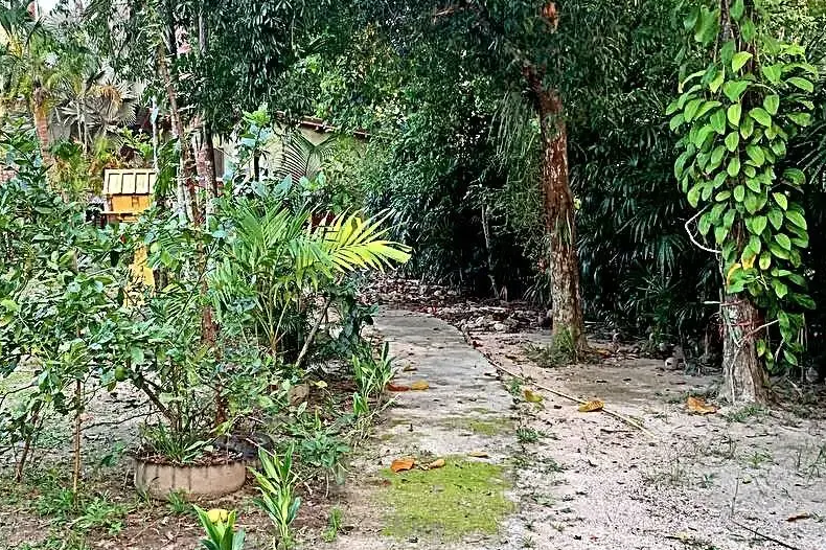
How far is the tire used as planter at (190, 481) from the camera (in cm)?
308.6
